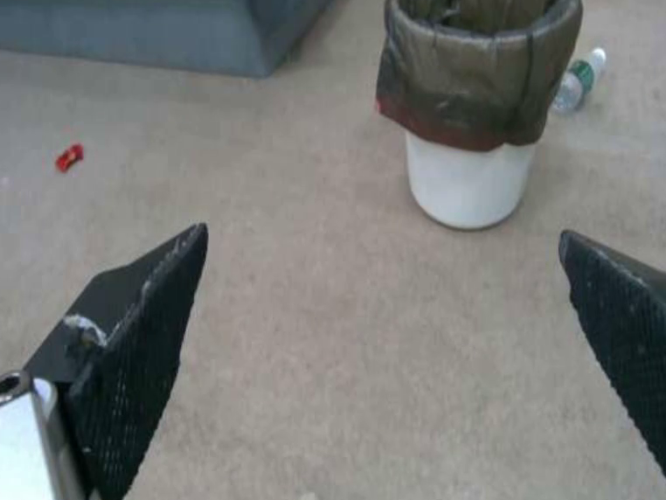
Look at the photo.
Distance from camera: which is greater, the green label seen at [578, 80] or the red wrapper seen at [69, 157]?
The red wrapper is deeper.
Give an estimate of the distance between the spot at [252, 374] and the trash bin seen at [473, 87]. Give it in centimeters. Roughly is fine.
Somewhere around 41cm.
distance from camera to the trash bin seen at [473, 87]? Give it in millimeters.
Depth: 547mm.
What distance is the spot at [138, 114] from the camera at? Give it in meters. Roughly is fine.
It's about 1.05m away.
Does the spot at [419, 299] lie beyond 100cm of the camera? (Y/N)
N
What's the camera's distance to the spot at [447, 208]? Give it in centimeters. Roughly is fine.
69cm.
